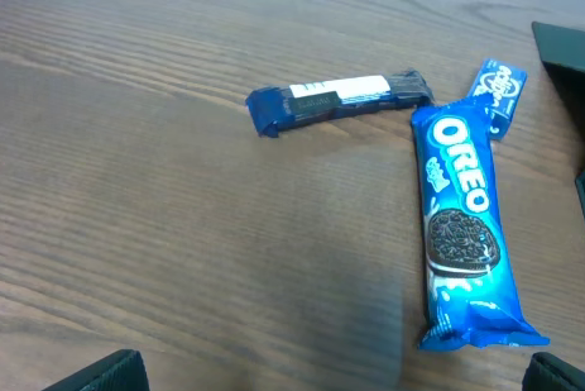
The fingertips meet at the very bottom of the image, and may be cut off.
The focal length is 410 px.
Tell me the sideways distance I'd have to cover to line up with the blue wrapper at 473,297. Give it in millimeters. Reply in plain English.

For the fingers to line up with the blue wrapper at 473,297, the hand should shift 67 mm to the right.

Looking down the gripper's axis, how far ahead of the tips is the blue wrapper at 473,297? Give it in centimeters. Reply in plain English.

The axial distance from the jaws to the blue wrapper at 473,297 is 8.7 cm.

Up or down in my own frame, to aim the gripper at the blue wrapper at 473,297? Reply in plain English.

In the gripper's own frame, the vertical direction toward the blue wrapper at 473,297 is down.

